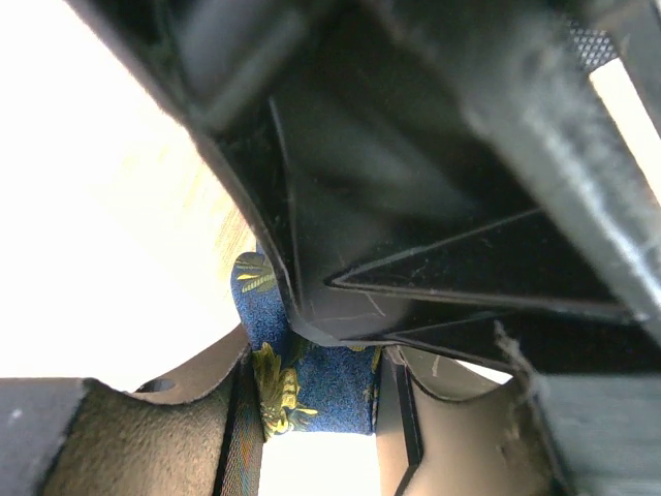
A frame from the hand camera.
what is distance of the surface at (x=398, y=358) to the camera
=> 87 mm
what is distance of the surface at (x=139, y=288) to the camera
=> 145 mm
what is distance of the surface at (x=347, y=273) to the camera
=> 68 mm
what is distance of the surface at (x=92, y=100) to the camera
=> 119 mm
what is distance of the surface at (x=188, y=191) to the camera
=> 132 mm
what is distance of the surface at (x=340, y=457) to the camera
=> 186 mm
